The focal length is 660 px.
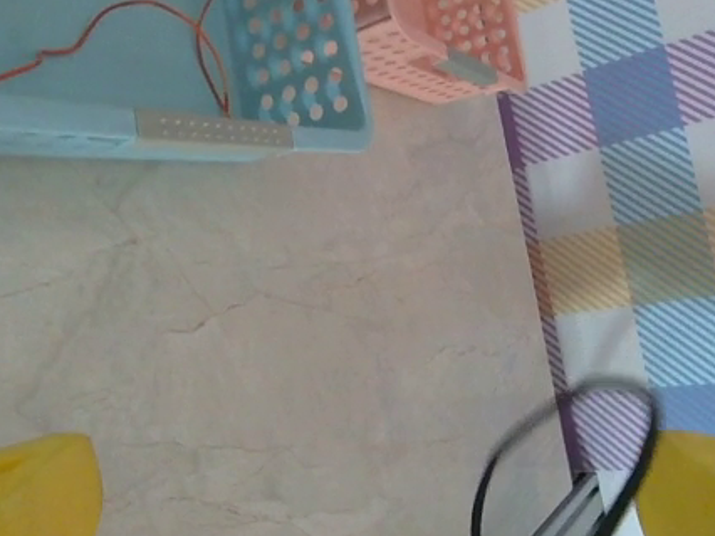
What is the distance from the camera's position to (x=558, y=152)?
0.740 meters

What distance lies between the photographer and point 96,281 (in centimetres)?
28.8

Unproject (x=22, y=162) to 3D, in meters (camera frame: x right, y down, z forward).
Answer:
(-0.138, -0.044, 0.268)

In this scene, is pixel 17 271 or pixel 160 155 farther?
pixel 160 155

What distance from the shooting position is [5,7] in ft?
0.871

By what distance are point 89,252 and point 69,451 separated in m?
0.216

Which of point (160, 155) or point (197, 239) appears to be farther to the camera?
point (197, 239)

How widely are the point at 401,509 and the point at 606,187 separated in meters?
0.439

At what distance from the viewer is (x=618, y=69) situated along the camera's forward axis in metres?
0.695

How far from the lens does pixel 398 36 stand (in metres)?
0.390

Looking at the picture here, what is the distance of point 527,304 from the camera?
66.7 centimetres

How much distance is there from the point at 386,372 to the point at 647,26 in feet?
1.599

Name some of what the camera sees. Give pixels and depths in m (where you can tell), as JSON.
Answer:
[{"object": "dark cable", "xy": [606, 387]}, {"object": "blue basket", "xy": [254, 123], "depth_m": 0.259}]

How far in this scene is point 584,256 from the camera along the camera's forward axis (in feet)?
2.404

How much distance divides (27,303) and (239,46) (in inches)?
7.27

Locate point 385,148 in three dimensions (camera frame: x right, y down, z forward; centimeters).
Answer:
(2.1, -9.1, 49.5)

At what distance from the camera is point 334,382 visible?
407mm

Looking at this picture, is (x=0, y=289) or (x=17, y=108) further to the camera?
(x=0, y=289)
